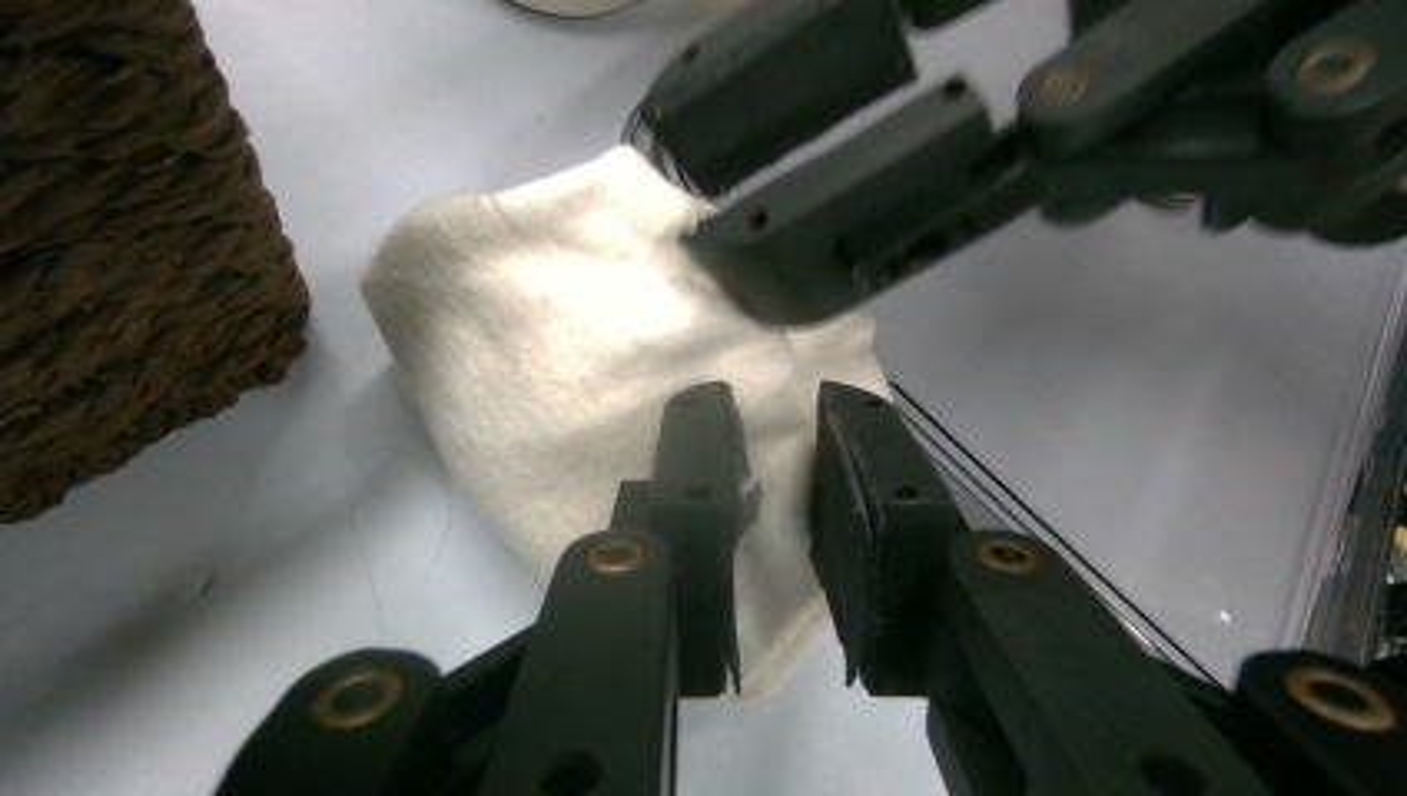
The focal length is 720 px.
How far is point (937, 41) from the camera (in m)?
0.209
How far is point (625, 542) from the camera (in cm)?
6.5
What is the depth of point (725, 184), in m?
0.123
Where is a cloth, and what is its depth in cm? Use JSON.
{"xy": [555, 316], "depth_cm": 8.6}
